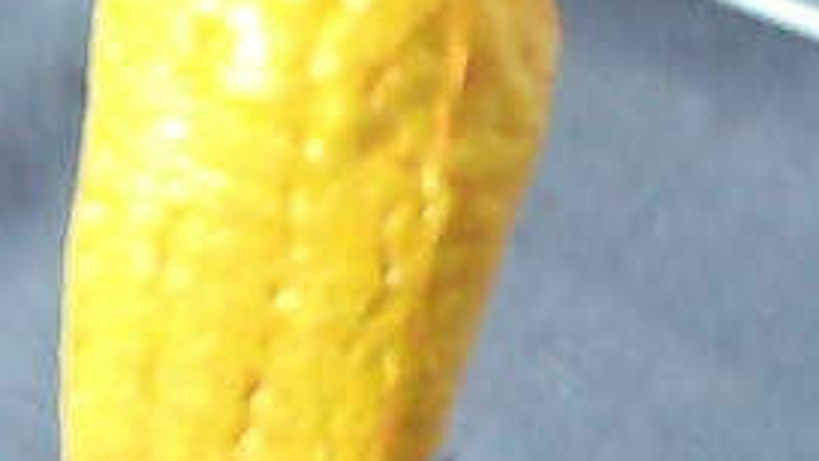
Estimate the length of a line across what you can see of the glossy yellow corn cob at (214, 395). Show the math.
Actual size ~ 3.4 cm
Edges: (61, 377), (444, 423)
Apparent size = sqrt((444 - 61)**2 + (423 - 377)**2) = 386 px
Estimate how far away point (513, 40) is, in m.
0.105
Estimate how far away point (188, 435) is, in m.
0.114
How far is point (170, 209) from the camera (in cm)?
10.7
